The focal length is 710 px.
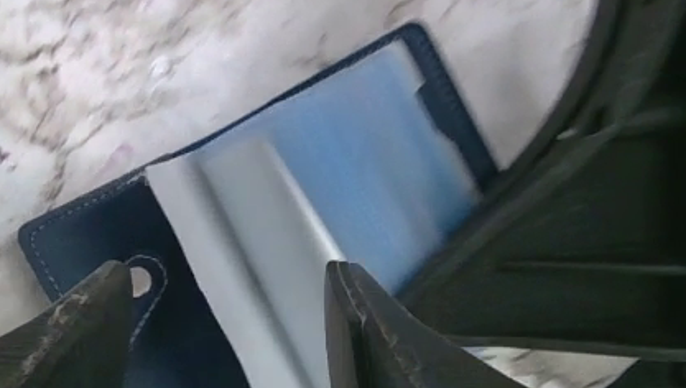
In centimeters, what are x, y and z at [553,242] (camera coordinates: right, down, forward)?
(5.5, 1.3, 19.4)

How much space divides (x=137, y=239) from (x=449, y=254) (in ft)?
0.318

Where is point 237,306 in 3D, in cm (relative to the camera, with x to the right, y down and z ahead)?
(-3.2, 3.4, 21.1)

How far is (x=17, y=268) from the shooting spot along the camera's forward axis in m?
0.216

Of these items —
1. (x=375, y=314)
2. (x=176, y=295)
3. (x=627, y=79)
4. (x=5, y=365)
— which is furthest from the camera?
(x=176, y=295)

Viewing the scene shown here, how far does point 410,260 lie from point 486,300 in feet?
0.078

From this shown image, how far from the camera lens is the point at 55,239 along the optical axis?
0.214 metres

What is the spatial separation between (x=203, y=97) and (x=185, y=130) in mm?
14

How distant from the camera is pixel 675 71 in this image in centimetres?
17.8

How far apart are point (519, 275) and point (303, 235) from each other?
59 millimetres

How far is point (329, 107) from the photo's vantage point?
20.8 centimetres

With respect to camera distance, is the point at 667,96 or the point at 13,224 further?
the point at 13,224

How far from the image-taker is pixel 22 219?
21.7 centimetres

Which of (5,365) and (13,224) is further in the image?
(13,224)

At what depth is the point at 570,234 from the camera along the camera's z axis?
19.3 centimetres

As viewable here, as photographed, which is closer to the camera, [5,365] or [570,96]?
[5,365]

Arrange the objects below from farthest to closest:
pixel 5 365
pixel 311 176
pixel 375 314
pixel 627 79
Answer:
1. pixel 311 176
2. pixel 627 79
3. pixel 375 314
4. pixel 5 365

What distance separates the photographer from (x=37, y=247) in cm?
21.3

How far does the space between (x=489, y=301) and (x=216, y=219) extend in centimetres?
8.1

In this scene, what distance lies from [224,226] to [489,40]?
16.2cm

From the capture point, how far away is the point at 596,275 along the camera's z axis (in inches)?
7.69

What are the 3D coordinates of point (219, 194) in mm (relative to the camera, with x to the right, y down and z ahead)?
(-37, 0, 210)

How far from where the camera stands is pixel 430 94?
0.750 feet
